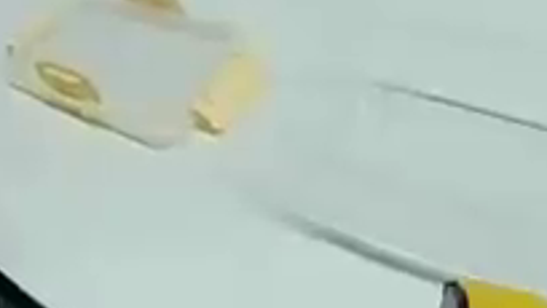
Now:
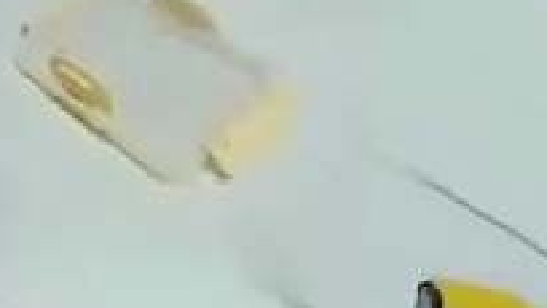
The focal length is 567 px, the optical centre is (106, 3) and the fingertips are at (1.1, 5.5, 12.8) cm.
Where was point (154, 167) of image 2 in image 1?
[148, 137]
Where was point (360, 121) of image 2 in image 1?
[331, 55]
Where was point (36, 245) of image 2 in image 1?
[53, 229]
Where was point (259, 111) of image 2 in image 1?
[235, 69]
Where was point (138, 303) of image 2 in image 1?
[155, 258]
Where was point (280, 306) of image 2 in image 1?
[287, 229]
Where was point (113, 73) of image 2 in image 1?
[96, 67]
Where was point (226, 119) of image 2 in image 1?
[208, 82]
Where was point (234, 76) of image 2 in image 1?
[209, 45]
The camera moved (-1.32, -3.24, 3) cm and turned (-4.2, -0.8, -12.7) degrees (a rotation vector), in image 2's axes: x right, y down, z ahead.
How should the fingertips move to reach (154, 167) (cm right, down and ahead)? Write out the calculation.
In image 1: (148, 137)
Lens distortion: small
Without the rotation = (148, 137) rotated by (4.2, 0.8, 12.7) degrees = (130, 101)
Parallax in y = 101 - 167 = -66 px
Pixels from centre = 101 - 3 = 98 px
Depth = (focal length * move down - pixels from centre * move ahead) / parallax = (567 * (-3.24) - 98 * 3) / (-66) = (-1837.08 - 294) / (-66) = -2131.08 / (-66) = 32.3 cm
Right of the camera ~ 2.8 cm
Down from the camera ~ 9.7 cm
Offset = (right, down, depth) - fingertips = (2.8, 9.7, 32.3) - (1.1, 5.5, 12.8) = (1.7, 4.2, 19.5) cm
Would closing now pinch that exact spot? no
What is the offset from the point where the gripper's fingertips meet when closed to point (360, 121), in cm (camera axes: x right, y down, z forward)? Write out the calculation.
In image 1: (331, 55)
Lens distortion: too large to triangulate
Depth by eye ~ 31.7 cm
Right of the camera ~ 15.6 cm
Down from the camera ~ 7.3 cm
Offset = (right, down, depth) - fingertips = (15.6, 7.3, 31.7) - (1.1, 5.5, 12.8) = (14.5, 1.8, 18.9) cm
Would closing now pinch that exact spot? no
